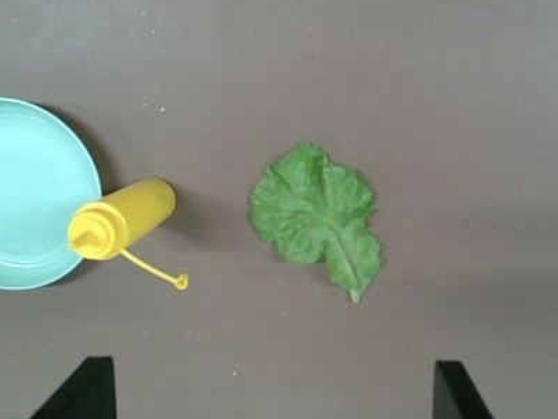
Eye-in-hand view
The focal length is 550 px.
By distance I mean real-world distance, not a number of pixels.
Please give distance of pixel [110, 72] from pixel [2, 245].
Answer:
8.7 in
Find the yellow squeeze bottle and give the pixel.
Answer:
[121, 218]
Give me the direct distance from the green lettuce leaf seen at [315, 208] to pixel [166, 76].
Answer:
7.9 in
